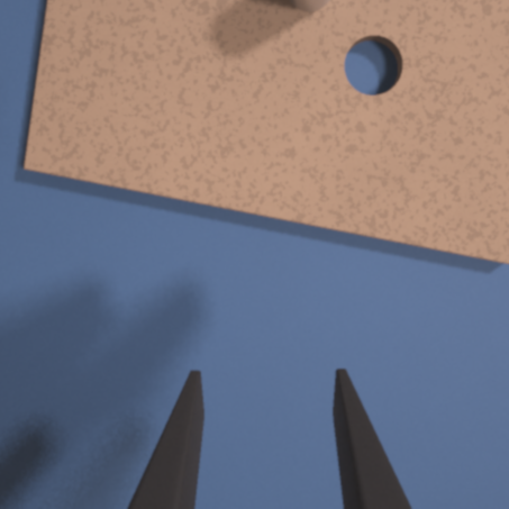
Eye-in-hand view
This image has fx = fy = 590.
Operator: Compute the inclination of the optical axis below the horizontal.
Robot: about 81 degrees
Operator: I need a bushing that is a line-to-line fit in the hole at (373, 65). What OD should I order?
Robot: about 21 mm
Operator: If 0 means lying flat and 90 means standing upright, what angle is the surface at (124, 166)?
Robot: about 0 degrees
